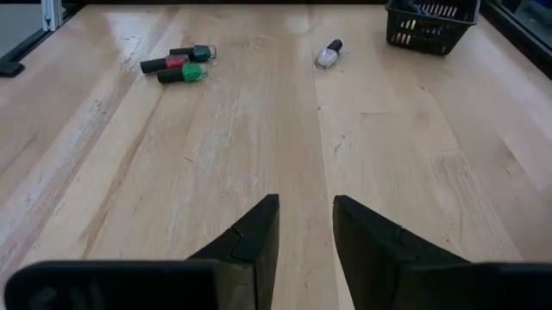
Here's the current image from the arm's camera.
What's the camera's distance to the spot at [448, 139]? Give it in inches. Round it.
11 in.
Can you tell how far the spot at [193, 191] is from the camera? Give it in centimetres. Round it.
25 cm.
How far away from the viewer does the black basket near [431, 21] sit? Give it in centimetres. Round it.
35 cm.
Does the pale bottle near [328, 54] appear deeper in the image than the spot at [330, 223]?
Yes.
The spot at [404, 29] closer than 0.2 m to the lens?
No.
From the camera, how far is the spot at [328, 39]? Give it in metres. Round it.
0.43 m.
